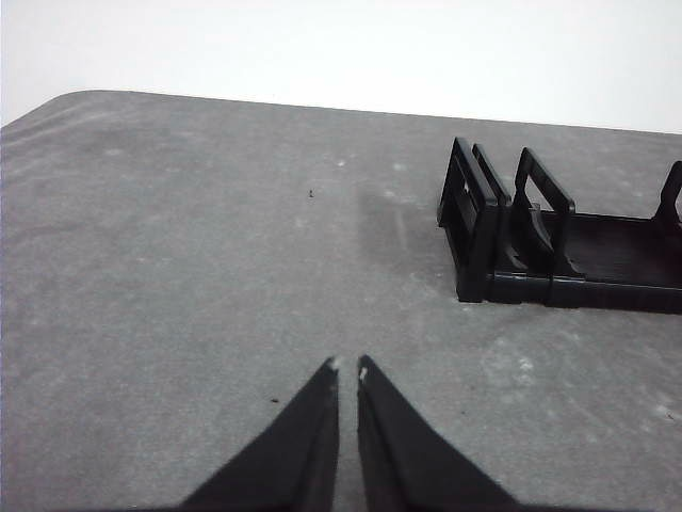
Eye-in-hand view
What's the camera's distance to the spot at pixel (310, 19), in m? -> 0.648 meters
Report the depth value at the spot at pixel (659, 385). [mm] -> 289 millimeters
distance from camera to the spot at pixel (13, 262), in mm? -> 340 millimeters
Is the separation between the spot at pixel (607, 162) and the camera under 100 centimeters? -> Yes
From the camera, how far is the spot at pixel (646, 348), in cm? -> 31.6 centimeters
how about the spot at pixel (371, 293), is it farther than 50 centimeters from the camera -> No
